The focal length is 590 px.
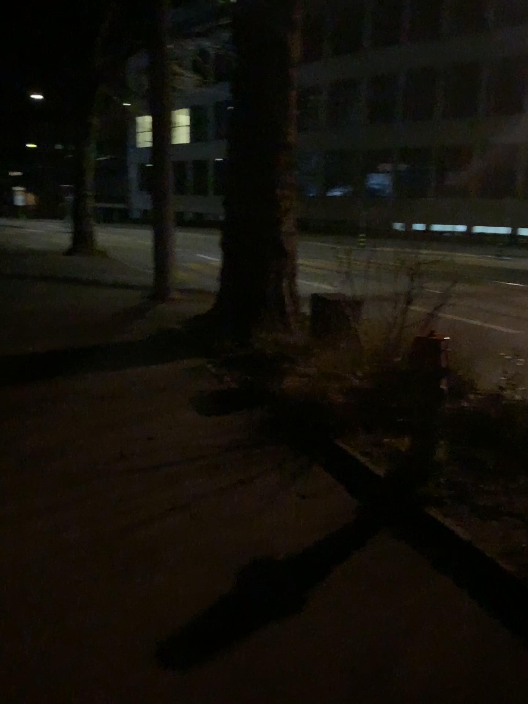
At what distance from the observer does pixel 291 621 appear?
219 centimetres

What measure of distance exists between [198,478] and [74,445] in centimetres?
94

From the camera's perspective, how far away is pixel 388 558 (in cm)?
260

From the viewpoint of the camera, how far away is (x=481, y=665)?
6.54ft

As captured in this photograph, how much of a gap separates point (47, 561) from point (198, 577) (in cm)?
67

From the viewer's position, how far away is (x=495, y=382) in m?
4.26

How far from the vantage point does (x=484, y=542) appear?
261cm

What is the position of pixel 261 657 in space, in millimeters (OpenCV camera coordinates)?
(-6, 1073, 2010)

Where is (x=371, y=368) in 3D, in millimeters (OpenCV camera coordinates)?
(814, 182, 4402)

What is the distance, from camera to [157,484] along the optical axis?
329cm

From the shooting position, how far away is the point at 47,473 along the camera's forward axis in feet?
11.1

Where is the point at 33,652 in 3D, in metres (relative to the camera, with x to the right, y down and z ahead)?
(-0.79, 1.05, 2.01)

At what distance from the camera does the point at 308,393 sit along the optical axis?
4.39m

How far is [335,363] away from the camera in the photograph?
450 centimetres

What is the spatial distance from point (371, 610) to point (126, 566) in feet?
3.38
